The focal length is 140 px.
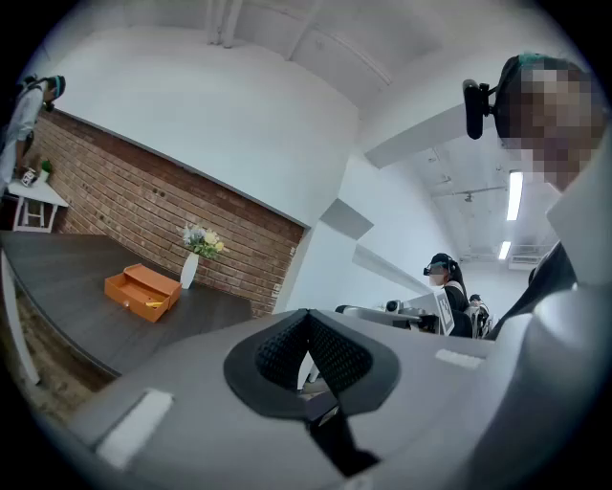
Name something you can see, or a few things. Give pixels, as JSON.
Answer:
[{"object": "screwdriver", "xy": [153, 303]}]

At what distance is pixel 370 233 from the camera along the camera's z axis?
4.271 ft

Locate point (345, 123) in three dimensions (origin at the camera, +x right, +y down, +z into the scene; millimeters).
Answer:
(384, -1209, 1203)

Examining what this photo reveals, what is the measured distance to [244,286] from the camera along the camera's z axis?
0.957 metres

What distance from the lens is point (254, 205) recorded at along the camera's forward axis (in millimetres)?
989

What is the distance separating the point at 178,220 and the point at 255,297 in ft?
2.495

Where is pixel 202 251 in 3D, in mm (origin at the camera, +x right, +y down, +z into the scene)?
(-559, 49, 661)

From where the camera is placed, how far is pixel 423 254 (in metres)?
1.871

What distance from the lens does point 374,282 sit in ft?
5.145

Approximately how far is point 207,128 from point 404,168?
2.268 meters

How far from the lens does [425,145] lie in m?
0.701

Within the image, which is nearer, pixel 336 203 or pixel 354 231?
pixel 336 203

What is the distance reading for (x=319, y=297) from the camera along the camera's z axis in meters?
1.011

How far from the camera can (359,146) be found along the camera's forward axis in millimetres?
1003

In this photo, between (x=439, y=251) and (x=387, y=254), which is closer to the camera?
(x=387, y=254)

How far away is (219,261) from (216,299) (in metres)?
0.259

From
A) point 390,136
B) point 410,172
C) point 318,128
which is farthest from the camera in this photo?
point 410,172

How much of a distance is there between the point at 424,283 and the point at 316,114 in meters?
2.724
